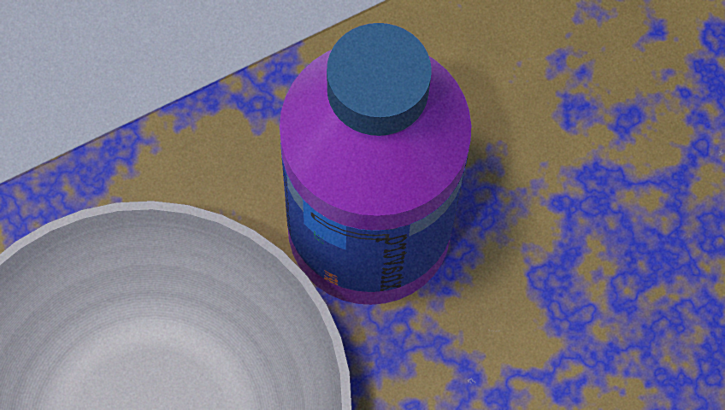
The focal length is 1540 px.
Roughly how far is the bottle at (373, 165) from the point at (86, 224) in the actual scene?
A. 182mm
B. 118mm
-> B
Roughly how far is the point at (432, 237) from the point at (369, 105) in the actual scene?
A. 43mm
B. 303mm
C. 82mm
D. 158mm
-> C
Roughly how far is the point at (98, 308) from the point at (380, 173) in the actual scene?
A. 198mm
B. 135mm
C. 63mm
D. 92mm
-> B
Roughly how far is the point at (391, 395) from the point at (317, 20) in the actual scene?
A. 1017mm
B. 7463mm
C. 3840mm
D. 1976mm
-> A
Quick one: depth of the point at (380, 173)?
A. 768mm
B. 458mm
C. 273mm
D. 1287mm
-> B
